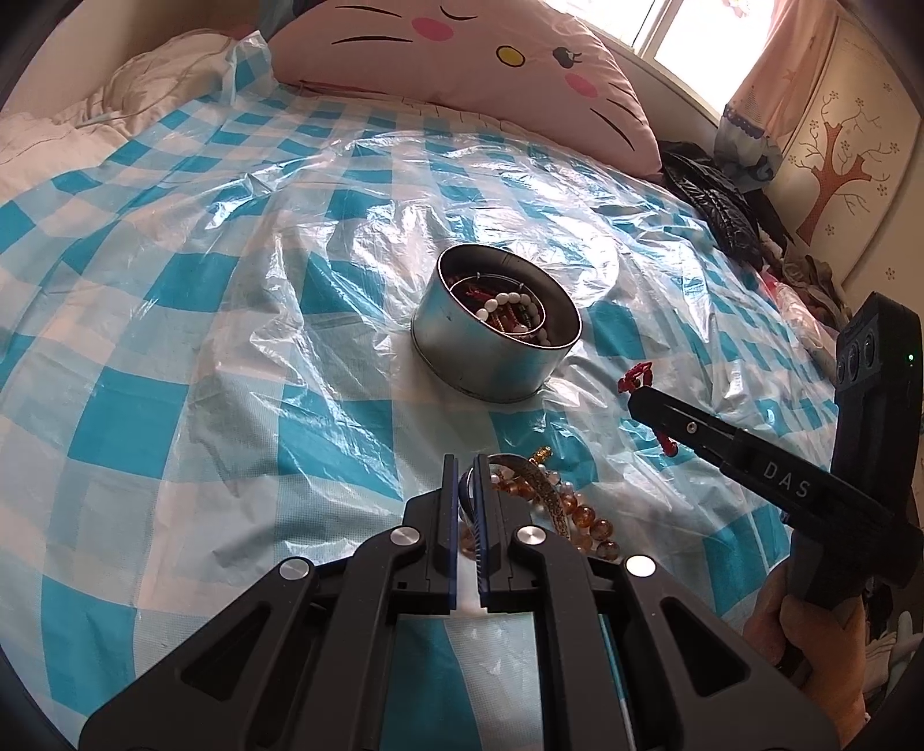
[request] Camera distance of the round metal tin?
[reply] About 190 mm.
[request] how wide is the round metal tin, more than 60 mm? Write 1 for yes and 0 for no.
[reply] 1
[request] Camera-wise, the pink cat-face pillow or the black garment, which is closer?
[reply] The pink cat-face pillow is closer to the camera.
